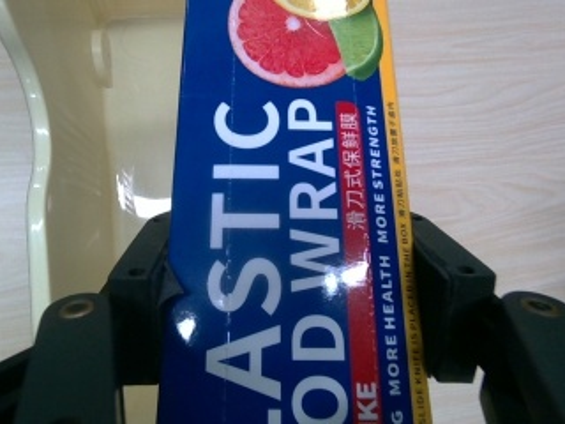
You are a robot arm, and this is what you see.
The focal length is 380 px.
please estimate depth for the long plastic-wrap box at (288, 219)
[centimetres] Approx. 8.6 cm
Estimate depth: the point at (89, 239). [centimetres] Approx. 26.8 cm
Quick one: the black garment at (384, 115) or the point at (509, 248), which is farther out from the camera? I can't spot any black garment.
